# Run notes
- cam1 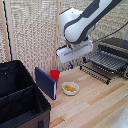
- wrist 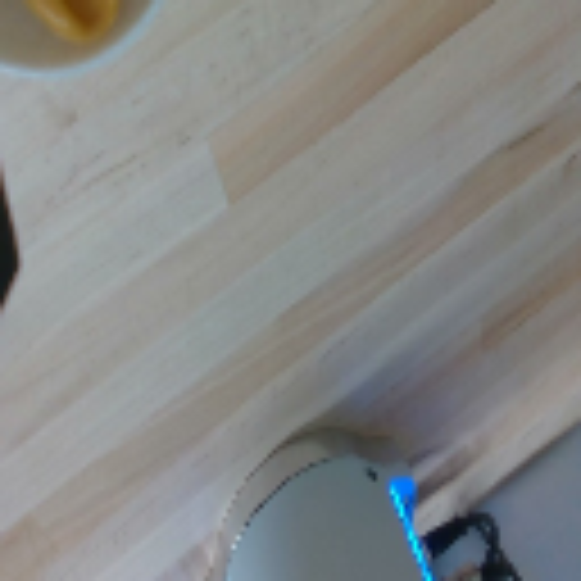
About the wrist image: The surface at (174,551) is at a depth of 0.415 m.
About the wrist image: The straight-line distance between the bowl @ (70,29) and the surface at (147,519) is 0.270 m.
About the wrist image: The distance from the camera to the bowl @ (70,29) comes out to 0.198 m.
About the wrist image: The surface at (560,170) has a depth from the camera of 0.390 m.
